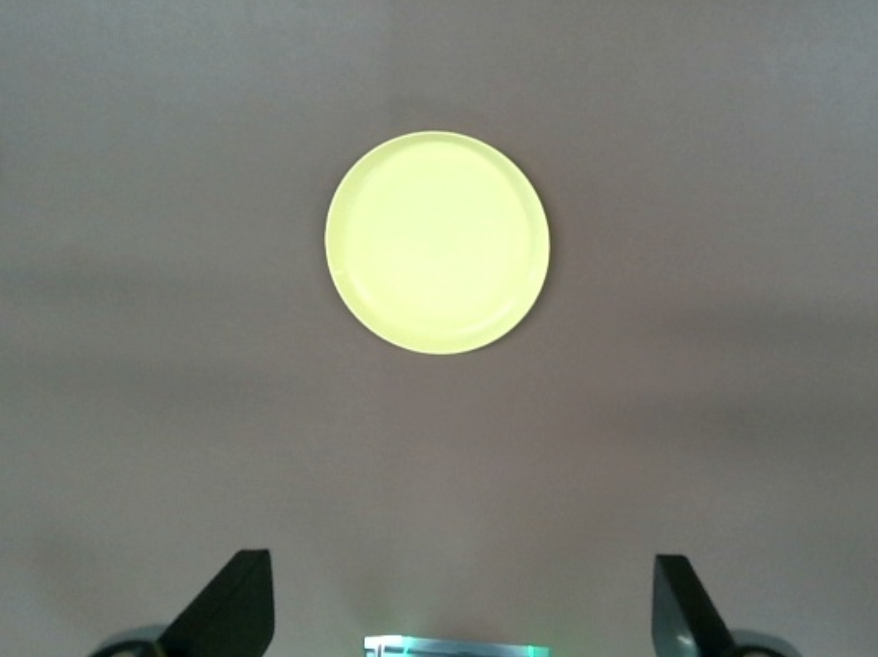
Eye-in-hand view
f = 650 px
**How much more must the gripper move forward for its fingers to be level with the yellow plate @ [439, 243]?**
~0.398 meters

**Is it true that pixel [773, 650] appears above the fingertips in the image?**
no

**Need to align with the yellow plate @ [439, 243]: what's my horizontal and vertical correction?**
0.048 meters to the left, 0.092 meters up

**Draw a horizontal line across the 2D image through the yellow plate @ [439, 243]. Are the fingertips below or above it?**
below

